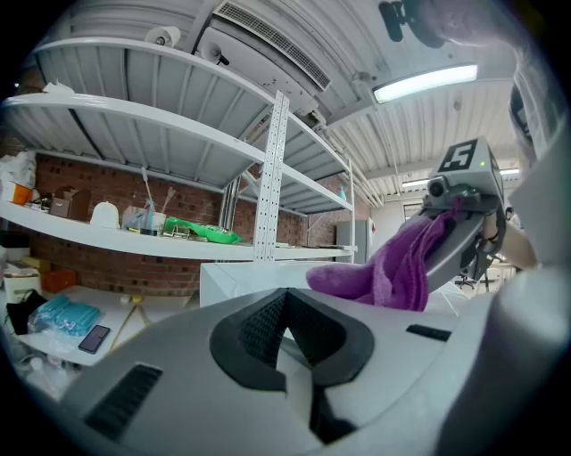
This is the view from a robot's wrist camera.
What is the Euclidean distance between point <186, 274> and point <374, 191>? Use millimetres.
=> Around 4112 millimetres
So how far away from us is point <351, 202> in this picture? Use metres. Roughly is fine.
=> Around 1.26 metres
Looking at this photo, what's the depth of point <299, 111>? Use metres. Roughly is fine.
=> Around 1.33 metres
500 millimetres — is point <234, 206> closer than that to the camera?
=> No
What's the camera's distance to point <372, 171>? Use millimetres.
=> Around 2932 millimetres
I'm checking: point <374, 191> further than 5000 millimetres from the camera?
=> No
